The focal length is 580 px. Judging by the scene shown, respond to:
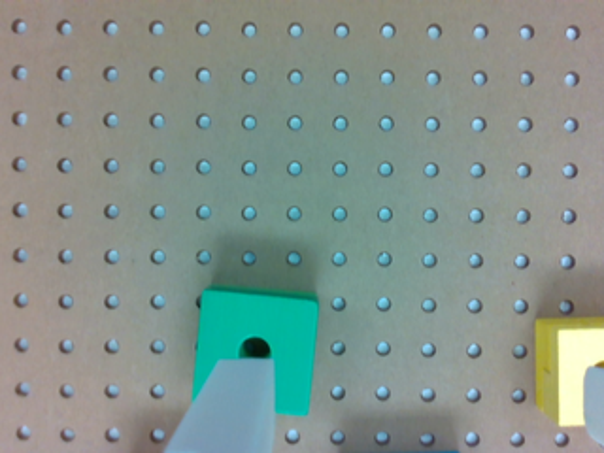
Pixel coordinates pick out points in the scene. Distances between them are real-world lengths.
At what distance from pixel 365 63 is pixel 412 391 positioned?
185 millimetres

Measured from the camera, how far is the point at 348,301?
32.5 cm

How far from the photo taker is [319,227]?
323mm

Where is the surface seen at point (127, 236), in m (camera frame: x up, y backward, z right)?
(-0.006, -0.324, -0.098)

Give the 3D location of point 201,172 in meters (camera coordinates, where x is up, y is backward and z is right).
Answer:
(0.030, -0.324, -0.057)

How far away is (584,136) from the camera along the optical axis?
1.056 ft

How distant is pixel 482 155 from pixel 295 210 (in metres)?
0.108

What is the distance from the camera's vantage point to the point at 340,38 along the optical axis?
1.050 ft

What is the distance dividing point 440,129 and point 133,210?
17.7 cm

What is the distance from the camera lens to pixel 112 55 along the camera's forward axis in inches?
12.64

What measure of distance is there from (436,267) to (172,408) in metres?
0.168

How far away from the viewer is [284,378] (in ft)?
0.967

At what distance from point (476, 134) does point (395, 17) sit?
0.257ft

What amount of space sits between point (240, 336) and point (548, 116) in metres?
0.205

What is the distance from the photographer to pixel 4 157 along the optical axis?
32.3cm

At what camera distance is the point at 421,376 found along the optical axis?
326 mm

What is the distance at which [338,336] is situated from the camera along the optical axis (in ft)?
1.068

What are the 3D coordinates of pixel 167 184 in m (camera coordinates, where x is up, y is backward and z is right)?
(0.023, -0.323, -0.076)
